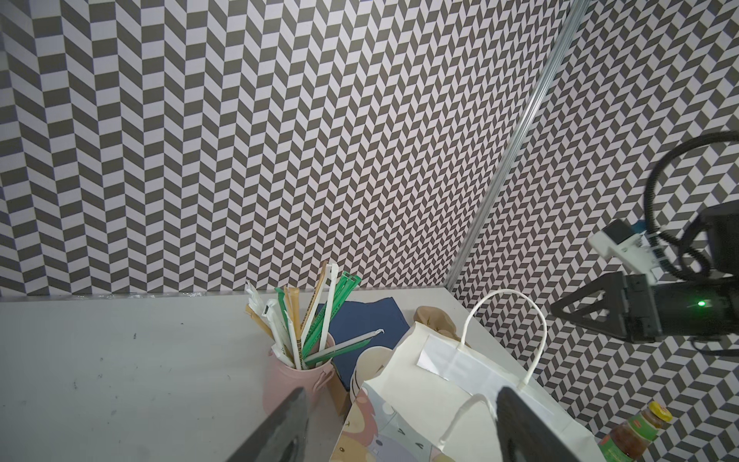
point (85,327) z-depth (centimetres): 42.8
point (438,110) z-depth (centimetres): 70.2
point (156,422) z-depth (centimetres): 35.6
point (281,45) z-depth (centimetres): 46.8
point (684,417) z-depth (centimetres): 56.8
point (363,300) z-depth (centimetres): 78.3
